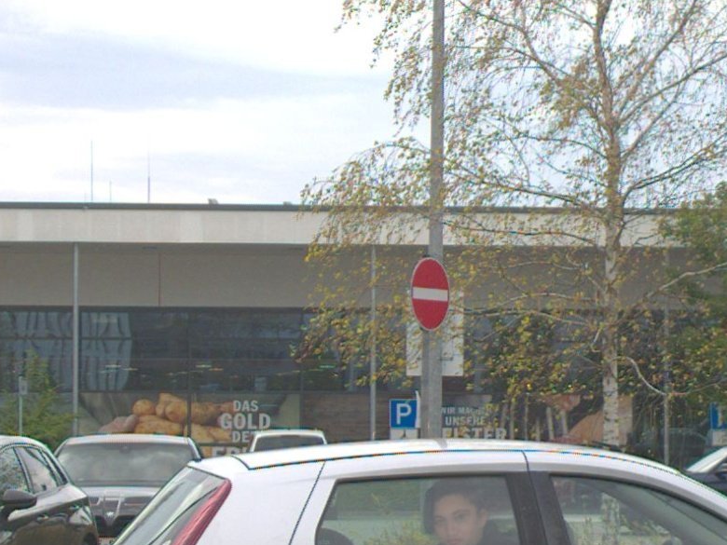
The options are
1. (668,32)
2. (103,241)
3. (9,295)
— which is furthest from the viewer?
(9,295)

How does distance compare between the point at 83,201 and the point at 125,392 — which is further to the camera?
the point at 125,392

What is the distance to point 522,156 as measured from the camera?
28.9 m

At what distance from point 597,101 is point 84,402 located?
4751cm

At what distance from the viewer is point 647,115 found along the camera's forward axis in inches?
1101

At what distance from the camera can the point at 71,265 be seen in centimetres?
7264

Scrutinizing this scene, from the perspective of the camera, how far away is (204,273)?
72852 millimetres

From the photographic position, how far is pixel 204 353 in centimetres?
7278

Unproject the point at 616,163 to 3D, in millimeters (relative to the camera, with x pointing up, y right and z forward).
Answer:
(893, 2088, 26446)

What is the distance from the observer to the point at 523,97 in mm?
29476

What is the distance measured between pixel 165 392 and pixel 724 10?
150 feet

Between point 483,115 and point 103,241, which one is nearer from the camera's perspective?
point 483,115

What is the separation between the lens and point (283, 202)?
68.5 m

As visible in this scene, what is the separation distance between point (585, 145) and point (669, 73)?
927mm

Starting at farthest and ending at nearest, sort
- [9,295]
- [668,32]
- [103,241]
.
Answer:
1. [9,295]
2. [103,241]
3. [668,32]

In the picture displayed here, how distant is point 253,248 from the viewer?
72836 millimetres

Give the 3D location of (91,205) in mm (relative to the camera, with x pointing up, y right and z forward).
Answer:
(1413, -5791, 68204)

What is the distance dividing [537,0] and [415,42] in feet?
3.89

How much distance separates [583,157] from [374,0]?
2512 millimetres

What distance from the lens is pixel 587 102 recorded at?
26.2 metres

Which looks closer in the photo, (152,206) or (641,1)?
(641,1)

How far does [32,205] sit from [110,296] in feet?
16.6

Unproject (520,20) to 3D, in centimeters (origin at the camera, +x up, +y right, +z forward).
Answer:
(220, 138, 2825)
